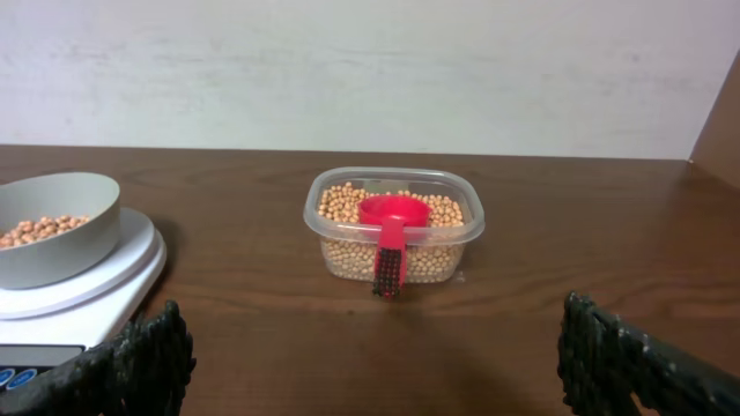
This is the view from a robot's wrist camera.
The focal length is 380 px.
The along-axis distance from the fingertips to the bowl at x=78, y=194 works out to 24 cm.
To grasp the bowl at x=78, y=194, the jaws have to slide left.
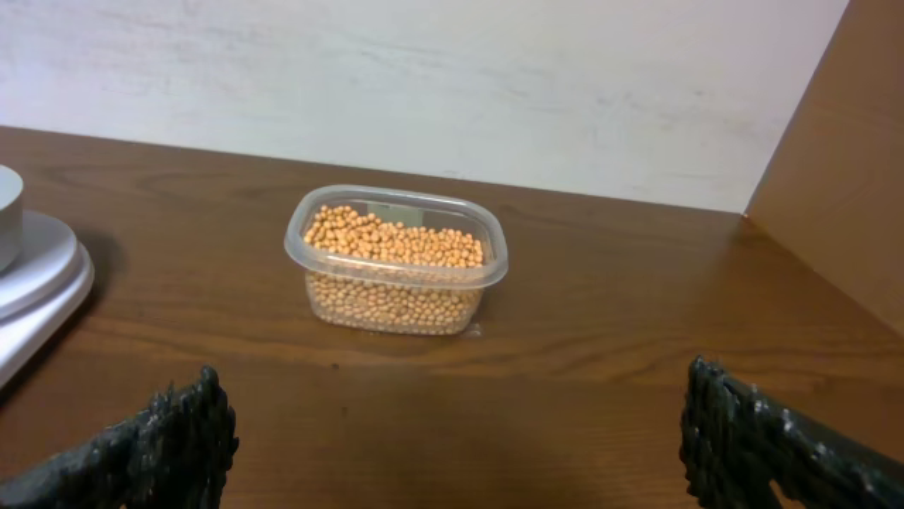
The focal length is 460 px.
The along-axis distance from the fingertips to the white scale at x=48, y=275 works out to 18 cm.
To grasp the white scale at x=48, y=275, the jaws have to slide left.
